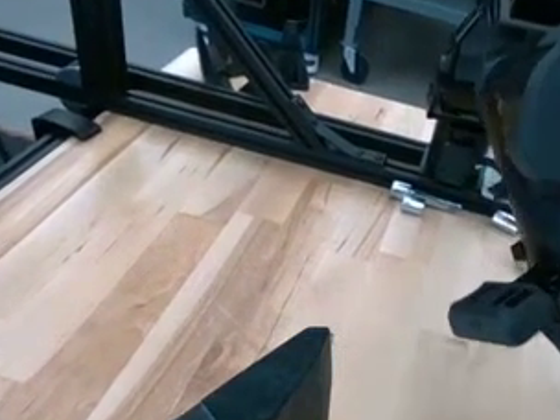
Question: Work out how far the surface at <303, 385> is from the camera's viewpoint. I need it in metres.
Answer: 0.081 m.

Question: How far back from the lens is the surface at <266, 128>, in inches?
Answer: 24.8 in.

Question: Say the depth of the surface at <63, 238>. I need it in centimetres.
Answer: 50.4 cm.

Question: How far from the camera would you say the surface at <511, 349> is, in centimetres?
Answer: 43.2 cm.

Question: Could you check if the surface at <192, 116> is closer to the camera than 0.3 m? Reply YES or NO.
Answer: NO.

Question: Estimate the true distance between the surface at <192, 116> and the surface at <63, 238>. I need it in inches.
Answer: 7.6 in.

